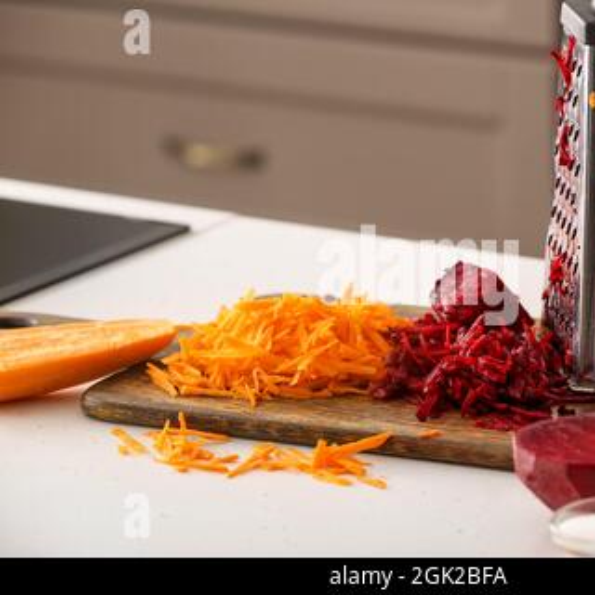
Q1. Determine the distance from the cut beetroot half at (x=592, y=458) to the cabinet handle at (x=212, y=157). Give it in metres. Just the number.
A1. 1.55

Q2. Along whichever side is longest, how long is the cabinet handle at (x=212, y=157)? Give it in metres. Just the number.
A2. 0.11

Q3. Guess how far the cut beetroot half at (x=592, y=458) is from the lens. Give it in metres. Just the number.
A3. 1.41

